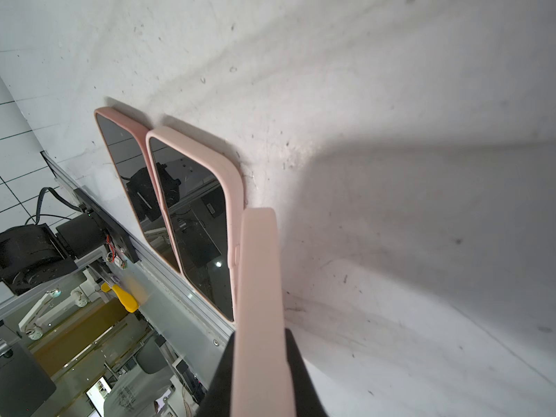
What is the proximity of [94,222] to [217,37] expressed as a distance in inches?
17.13

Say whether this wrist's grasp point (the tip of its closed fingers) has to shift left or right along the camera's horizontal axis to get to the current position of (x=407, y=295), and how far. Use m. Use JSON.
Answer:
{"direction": "right", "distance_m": 0.055}

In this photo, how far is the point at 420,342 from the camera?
0.10 meters

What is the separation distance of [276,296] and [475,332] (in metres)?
0.07

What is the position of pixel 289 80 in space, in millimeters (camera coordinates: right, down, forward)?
(4, -40, 78)

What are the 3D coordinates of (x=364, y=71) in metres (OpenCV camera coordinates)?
(0.023, -0.035, 0.065)

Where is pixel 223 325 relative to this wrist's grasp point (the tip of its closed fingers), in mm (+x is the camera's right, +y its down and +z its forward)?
(-57, 77, 173)

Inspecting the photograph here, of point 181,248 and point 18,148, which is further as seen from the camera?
point 18,148

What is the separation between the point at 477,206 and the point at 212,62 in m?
0.10

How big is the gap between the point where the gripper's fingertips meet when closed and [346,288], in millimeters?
44

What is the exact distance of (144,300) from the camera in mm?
581

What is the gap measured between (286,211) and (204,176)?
47mm

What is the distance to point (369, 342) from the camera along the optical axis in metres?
0.12

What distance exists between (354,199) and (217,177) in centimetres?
6.1

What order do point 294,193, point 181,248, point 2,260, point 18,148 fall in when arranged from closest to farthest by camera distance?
point 294,193, point 181,248, point 2,260, point 18,148

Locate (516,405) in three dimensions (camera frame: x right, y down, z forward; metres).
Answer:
(0.084, 0.064, 0.088)

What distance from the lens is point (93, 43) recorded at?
5.63 inches

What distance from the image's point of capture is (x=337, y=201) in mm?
91

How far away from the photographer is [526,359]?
78 millimetres

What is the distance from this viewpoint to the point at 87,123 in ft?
0.74

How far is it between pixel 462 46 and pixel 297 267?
0.10 m

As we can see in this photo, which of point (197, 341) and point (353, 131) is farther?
point (197, 341)

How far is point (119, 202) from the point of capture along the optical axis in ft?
0.99

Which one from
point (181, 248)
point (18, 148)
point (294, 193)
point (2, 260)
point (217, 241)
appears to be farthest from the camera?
point (18, 148)

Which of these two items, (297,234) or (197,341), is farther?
(197,341)

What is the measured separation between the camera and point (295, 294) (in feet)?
0.46

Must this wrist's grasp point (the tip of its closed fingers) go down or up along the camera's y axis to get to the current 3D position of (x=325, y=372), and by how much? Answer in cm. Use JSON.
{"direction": "down", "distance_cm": 5.3}
